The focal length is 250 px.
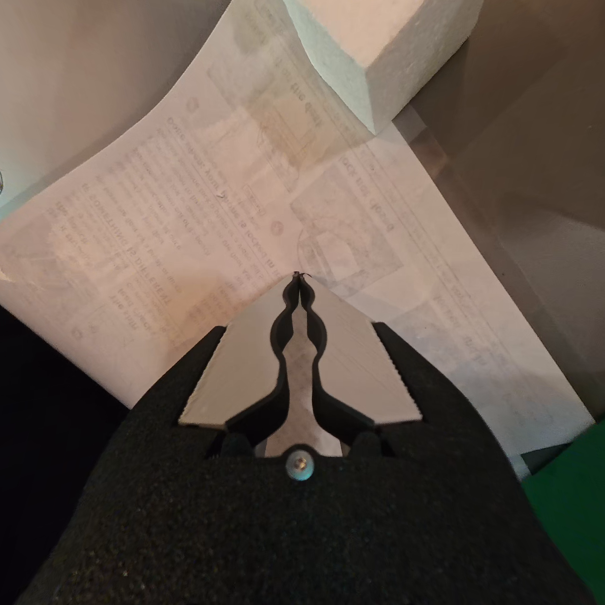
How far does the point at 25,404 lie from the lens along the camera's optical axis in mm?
175

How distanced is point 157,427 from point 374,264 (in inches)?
4.63

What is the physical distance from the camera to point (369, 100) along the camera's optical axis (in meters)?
0.094

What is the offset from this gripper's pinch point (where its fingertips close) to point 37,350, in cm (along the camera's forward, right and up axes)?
(5.0, -21.1, -5.2)

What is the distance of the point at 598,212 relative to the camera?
0.104 metres

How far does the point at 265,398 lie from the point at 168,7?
0.706ft

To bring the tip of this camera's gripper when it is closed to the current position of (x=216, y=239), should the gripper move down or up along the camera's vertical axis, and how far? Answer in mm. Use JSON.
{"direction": "up", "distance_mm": 27}

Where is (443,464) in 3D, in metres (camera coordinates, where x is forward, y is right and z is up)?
(0.055, 0.031, -0.035)

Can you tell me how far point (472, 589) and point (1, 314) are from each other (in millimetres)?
325

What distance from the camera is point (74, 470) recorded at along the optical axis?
164 millimetres

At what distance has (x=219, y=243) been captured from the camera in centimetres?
16.3

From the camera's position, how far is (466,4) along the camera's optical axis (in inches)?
3.28

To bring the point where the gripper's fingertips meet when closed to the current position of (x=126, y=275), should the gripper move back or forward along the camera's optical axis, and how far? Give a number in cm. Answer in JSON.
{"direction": "forward", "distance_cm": 3.2}

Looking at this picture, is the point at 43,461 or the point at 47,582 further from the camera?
the point at 43,461

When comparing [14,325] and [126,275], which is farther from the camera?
[14,325]

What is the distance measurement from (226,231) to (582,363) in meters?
0.197

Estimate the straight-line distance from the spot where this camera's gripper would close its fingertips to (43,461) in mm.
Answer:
199

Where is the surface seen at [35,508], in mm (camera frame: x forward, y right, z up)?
(145, -153, -118)

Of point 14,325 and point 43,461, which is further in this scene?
point 14,325

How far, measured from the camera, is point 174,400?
2.68 inches

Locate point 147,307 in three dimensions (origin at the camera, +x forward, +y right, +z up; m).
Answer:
(0.185, -0.113, -0.004)

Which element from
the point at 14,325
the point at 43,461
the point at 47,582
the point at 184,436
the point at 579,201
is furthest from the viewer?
the point at 14,325

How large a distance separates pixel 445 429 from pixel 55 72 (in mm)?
307

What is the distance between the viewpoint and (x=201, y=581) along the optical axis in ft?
0.125

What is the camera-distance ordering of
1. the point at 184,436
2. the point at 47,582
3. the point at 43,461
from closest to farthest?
the point at 47,582
the point at 184,436
the point at 43,461

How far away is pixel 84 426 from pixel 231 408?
0.623 ft

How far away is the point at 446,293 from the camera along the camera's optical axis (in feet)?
0.424
